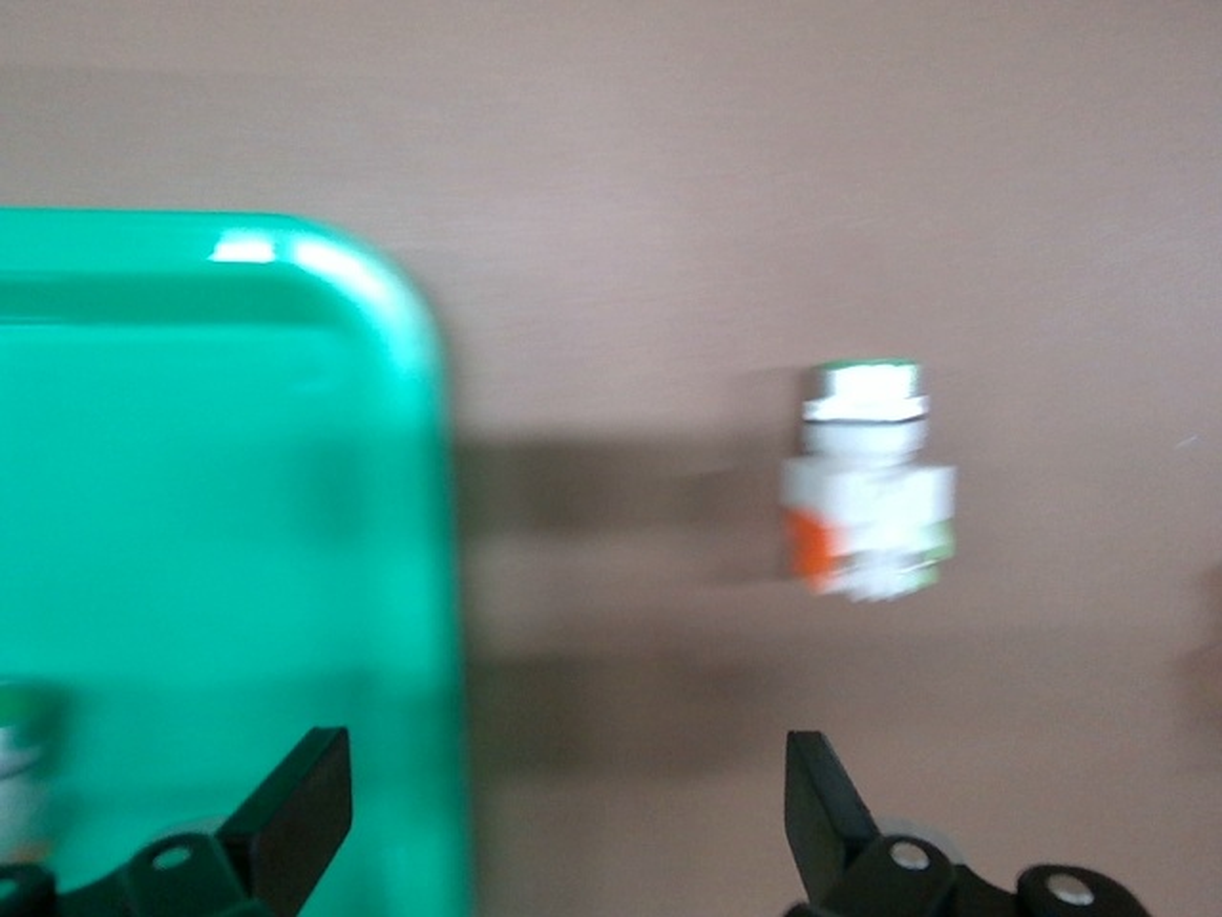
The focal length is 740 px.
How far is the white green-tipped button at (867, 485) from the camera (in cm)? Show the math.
Physical span ≈ 6.5 cm
Opposite edges: (867, 360), (867, 600)
Span in pixels = 600 − 360 = 240 px
Distance from the camera = focal length × physical span ÷ span in pixels = 740 × 6.5 ÷ 240 = 20.0 cm
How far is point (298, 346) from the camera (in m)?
0.20
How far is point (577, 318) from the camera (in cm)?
21.1
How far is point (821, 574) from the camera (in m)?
0.20
